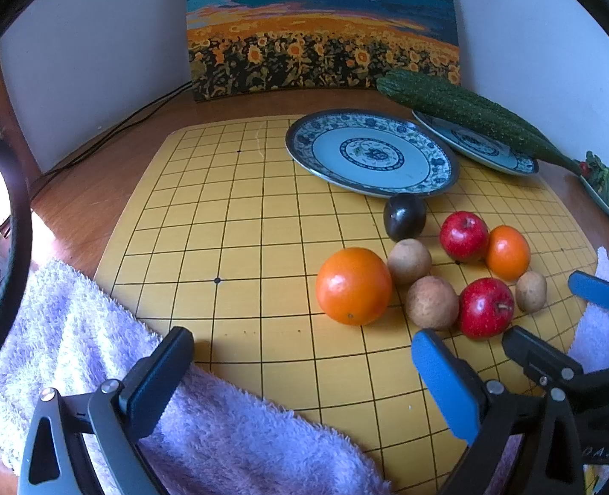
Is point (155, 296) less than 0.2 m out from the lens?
Yes
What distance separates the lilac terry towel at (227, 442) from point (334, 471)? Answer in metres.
0.042
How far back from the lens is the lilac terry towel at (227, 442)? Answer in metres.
0.077
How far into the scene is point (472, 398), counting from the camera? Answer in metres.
0.054
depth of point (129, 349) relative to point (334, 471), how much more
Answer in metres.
0.027
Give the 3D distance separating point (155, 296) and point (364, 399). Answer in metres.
0.117
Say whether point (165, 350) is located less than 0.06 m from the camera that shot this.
No
